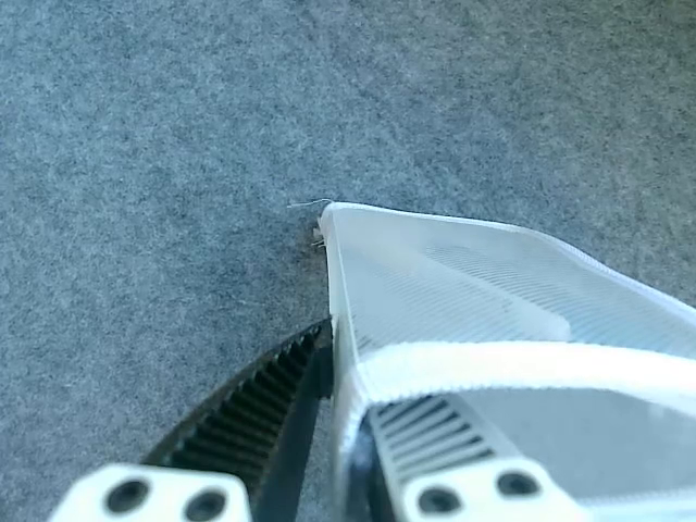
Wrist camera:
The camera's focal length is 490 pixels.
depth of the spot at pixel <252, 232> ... 0.291 m.
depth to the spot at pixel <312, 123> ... 0.306 m.
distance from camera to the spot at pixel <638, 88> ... 0.313 m.
